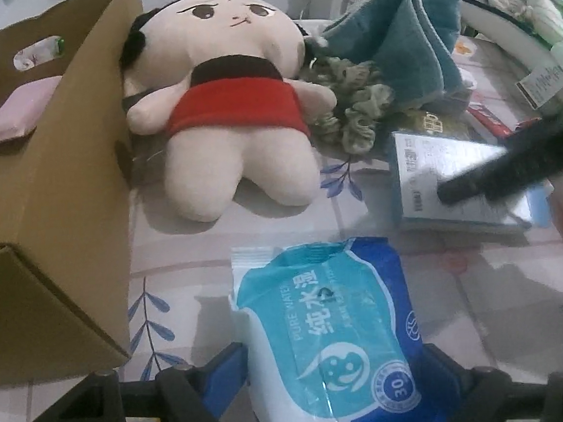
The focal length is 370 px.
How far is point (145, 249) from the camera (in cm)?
22.0
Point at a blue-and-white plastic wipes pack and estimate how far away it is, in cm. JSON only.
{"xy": [325, 319], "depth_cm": 13.7}
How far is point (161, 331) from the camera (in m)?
0.192
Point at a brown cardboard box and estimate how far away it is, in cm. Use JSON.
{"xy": [35, 247], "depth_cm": 9.9}
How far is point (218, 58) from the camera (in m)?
0.214
